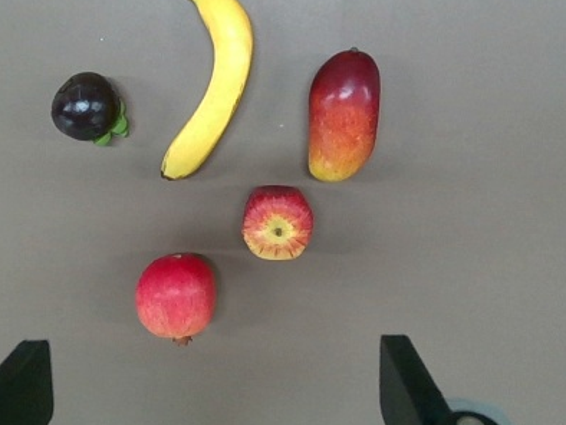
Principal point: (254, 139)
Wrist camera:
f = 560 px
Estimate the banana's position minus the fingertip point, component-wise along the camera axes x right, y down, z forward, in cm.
(-1.4, -16.8, 32.5)
